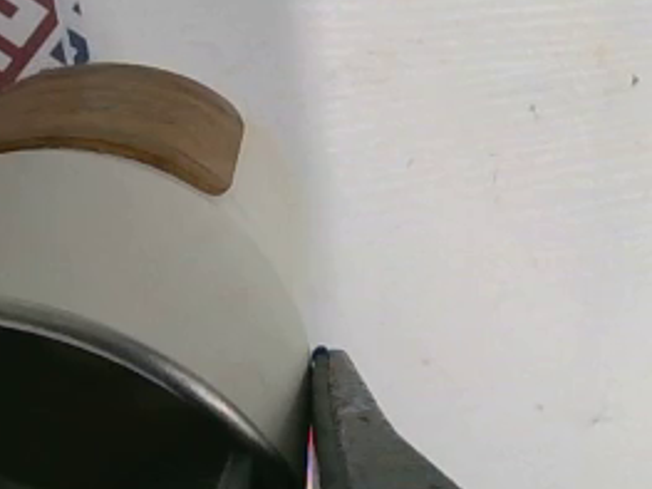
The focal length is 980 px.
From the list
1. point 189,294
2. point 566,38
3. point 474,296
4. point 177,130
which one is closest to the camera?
point 189,294

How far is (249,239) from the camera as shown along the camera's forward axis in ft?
0.439

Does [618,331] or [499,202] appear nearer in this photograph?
[499,202]

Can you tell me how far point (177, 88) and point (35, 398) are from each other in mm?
54

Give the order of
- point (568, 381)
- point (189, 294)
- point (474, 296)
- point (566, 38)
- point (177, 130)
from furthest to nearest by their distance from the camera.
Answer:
1. point (568, 381)
2. point (474, 296)
3. point (566, 38)
4. point (177, 130)
5. point (189, 294)

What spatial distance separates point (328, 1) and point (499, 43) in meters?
0.048

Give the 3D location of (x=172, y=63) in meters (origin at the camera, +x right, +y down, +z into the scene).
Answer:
(-0.039, -0.046, 0.247)

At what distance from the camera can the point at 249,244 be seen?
133mm

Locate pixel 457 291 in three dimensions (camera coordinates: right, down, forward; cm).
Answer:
(3.9, 1.4, 29.2)

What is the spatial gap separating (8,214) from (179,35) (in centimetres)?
14.2

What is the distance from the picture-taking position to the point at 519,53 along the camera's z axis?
10.28 inches

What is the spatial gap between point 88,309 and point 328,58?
0.166 metres

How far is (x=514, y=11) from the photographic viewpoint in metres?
0.256

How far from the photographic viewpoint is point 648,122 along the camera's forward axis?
27.7 cm

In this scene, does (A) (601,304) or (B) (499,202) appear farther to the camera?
(A) (601,304)

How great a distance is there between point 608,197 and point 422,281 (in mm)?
59

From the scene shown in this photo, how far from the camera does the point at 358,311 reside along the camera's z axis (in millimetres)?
290

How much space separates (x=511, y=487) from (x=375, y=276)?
0.327 ft

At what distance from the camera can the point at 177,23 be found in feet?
0.798

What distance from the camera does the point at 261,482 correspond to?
0.106 meters

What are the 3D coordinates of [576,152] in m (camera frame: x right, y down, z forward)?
(0.071, -0.026, 0.278)

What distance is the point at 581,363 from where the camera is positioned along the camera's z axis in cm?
31.2

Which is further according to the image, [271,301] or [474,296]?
[474,296]
